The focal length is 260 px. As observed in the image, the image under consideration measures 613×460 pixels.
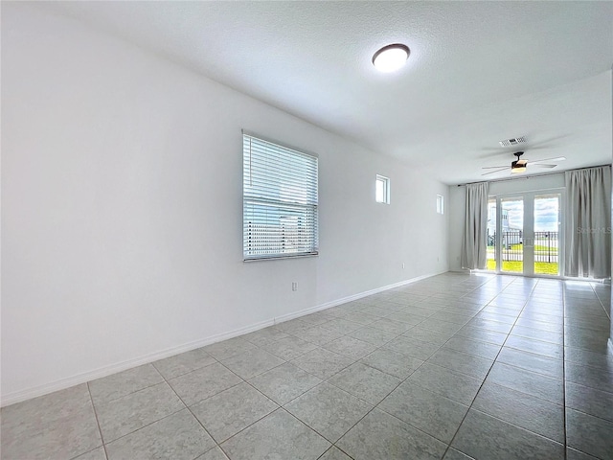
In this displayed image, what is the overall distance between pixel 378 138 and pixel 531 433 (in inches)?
152

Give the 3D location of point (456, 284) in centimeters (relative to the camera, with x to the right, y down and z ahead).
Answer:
(341, 123, 581)

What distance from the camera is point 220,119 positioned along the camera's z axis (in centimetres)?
272

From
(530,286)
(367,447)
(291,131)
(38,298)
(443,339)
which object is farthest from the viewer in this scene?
(530,286)

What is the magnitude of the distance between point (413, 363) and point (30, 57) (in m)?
3.70

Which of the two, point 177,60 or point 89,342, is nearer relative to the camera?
point 89,342

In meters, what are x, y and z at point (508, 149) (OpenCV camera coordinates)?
(3.67, -1.46, 4.65)

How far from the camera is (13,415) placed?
5.15ft

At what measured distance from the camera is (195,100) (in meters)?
2.55

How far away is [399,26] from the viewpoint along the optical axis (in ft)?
6.38

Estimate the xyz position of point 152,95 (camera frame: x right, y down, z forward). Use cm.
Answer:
(-138, -121, 229)

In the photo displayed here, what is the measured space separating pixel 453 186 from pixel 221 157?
24.9ft

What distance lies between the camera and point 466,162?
18.1 ft

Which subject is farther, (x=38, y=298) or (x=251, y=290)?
(x=251, y=290)

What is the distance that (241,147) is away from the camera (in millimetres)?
2871

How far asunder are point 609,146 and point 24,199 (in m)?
7.74

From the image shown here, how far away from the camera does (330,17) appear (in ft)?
6.20

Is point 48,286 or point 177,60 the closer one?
point 48,286

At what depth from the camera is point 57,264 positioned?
1.85 m

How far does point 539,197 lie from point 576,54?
572 centimetres

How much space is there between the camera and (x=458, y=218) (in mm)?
7859

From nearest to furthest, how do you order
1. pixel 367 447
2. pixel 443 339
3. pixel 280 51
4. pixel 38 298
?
pixel 367 447, pixel 38 298, pixel 280 51, pixel 443 339

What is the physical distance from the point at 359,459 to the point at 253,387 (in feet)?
2.91
